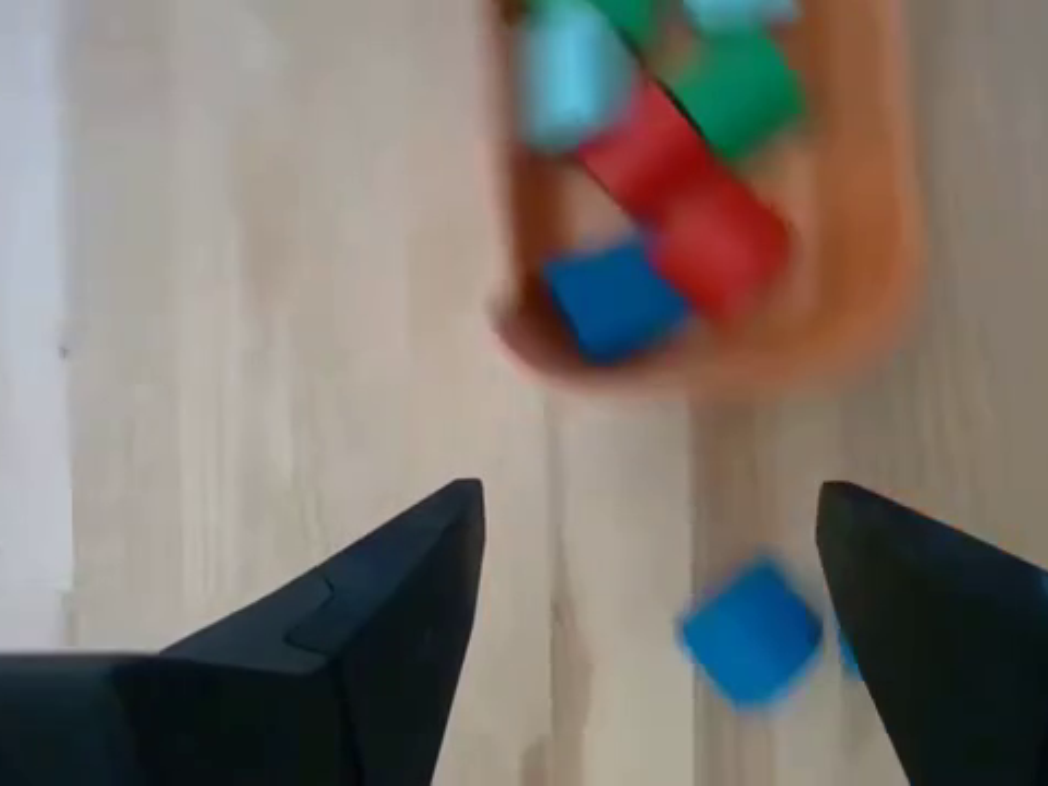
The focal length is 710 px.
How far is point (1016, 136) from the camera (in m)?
0.216
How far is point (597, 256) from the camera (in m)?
0.208
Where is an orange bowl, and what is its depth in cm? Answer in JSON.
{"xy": [832, 175], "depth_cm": 21.8}
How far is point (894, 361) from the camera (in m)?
0.221
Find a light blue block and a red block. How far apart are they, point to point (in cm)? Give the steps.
Light blue block: at (575, 57), depth ≈ 20.9 cm
Red block: at (653, 156), depth ≈ 20.7 cm
Difference across the image ≈ 3.8 cm
Depth difference = 20.9 − 20.7 = 0.2 cm
Straight-line distance = √(difference across the image² + depth difference²) = √(3.8² + 0.2²) = 3.8 cm
